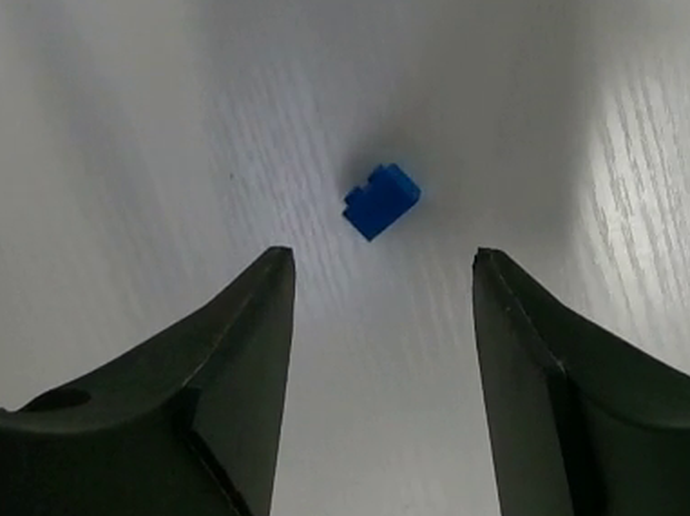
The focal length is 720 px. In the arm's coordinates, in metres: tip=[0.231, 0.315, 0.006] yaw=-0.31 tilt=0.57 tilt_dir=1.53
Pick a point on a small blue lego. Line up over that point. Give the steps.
Small blue lego: at (388, 194)
Spot straight below the gripper: (395, 228)
Error right in the image: about -0.001 m
Error up in the image: about 0.008 m
Image right, in the arm's axes = (cos(yaw), sin(yaw)) = (cos(-0.31), sin(-0.31)) = (0.952, -0.305)
Image up, in the arm's axes = (-sin(yaw), cos(yaw)) = (0.305, 0.952)
Move = error right * image right + error up * image up = -0.001 * (0.952, -0.305) + 0.008 * (0.305, 0.952) = (0.001, 0.008) m
Goal = tip + move = (0.231, 0.315) + (0.001, 0.008) = (0.232, 0.323) m
Length of the move = sqrt(0.001^2 + 0.008^2) = 0.008 m
Lined up to begin with (within 0.02 m)? 0.008 < 0.02, so yes
